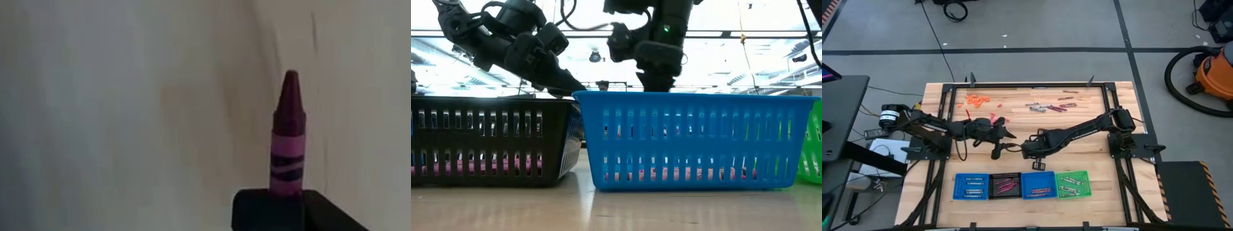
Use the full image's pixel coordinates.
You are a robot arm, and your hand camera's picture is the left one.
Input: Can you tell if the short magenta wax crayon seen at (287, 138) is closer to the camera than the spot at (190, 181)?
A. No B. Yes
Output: B. Yes
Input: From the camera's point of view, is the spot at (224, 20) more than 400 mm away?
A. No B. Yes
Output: A. No
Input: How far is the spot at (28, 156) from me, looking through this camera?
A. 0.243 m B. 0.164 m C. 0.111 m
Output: B. 0.164 m
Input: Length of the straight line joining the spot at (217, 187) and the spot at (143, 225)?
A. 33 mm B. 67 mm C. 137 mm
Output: A. 33 mm
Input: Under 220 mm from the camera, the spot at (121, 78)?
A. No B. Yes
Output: B. Yes
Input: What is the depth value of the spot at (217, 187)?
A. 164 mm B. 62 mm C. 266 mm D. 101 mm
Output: A. 164 mm
